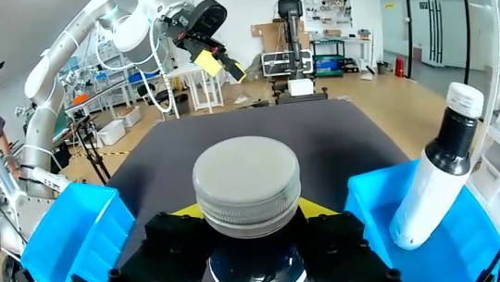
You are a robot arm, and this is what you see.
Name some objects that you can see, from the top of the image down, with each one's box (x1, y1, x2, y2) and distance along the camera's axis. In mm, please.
- cardboard box: [251, 21, 310, 53], 3579 mm
- cardboard box: [323, 30, 342, 38], 3786 mm
- green tool cart: [311, 39, 345, 77], 3737 mm
- red fire extinguisher: [394, 57, 405, 78], 3319 mm
- white storage bin: [121, 106, 142, 128], 2580 mm
- white storage bin: [98, 120, 126, 146], 2188 mm

